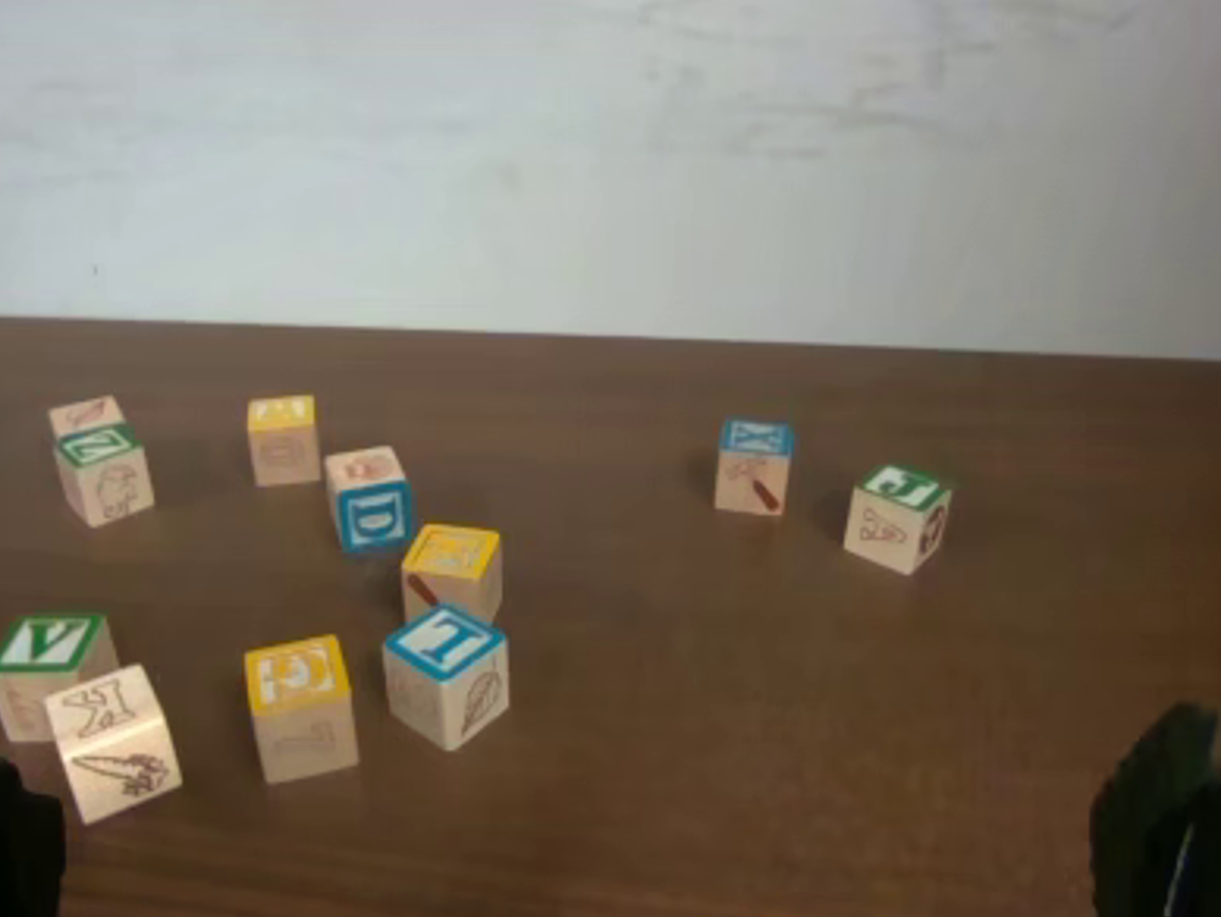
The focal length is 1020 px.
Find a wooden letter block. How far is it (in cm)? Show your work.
Pixel: (296, 673)
Opposite edges: (291, 645), (313, 775)
Size in pixels = √((313 − 291)² + (775 − 645)²) = 132 px
Actual size ≈ 4.2 cm
Distance = focal length × actual size / size in pixels = 1020 × 4.2 / 132 = 32.5 cm
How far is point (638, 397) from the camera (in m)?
0.569
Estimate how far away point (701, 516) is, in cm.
46.3
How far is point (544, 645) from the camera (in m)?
0.386
